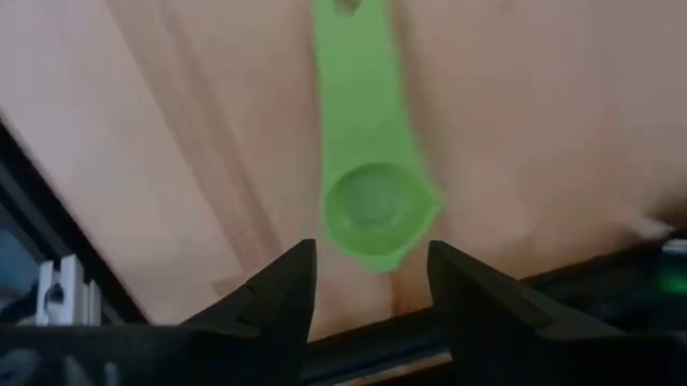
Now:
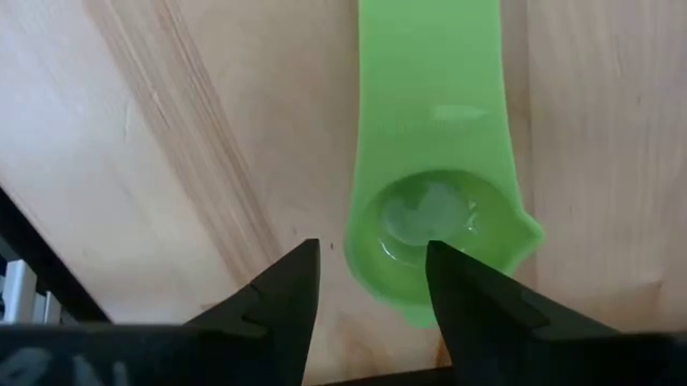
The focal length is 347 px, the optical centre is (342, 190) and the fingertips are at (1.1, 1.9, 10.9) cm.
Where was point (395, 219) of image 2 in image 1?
[350, 201]
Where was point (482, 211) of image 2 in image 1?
[403, 190]
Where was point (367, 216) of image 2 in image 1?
[330, 200]
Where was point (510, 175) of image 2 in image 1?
[415, 160]
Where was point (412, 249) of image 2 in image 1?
[364, 221]
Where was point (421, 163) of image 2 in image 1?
[361, 162]
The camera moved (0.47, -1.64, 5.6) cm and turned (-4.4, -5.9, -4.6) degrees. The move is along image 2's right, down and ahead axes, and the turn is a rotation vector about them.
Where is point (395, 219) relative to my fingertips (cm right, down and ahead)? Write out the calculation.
In image 1: (350, 201)
Lens distortion: small
With the camera's turn undone = (350, 201) rotated by (4.4, 5.9, 4.6) degrees = (386, 176)
Disparity in y = 176 - 219 = -43 px
Pixels from centre = 176 - 190 = -14 px
Depth = (focal length × move down - pixels from centre × move ahead) / disparity = (347 × (-1.64) - (-14) × 5.6) / (-43) = (-569.08 - (-78.4)) / (-43) = -490.68 / (-43) = 11.4 cm
Right of the camera = (x - centre x) × depth / focal length = (395 - 342) × 11.4 / 347 = 1.7 cm
Down from the camera = (y - centre y) × depth / focal length = (219 - 190) × 11.4 / 347 = 1.0 cm
From the fingertips = (right, down, depth) - fingertips = (1.7, 1.0, 11.4) - (1.1, 1.9, 10.9) = (0.6, -0.9, 0.5) cm
Between the fingers? maybe
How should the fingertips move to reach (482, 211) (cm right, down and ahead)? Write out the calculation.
In image 1: (403, 190)
Lens distortion: small
With the camera's turn undone = (403, 190) rotated by (4.4, 5.9, 4.6) degrees = (442, 169)
Disparity in y = 169 - 211 = -42 px
Pixels from centre = 169 - 190 = -21 px
Depth = (focal length × move down - pixels from centre × move ahead) / disparity = (347 × (-1.64) - (-21) × 5.6) / (-42) = (-569.08 - (-117.6)) / (-42) = -451.48 / (-42) = 10.7 cm
Right of the camera = (x - centre x) × depth / focal length = (482 - 342) × 10.7 / 347 = 4.3 cm
Down from the camera = (y - centre y) × depth / focal length = (211 - 190) × 10.7 / 347 = 0.6 cm
From the fingertips = (right, down, depth) - fingertips = (4.3, 0.6, 10.7) - (1.1, 1.9, 10.9) = (3.2, -1.3, -0.2) cm
Between the fingers? maybe
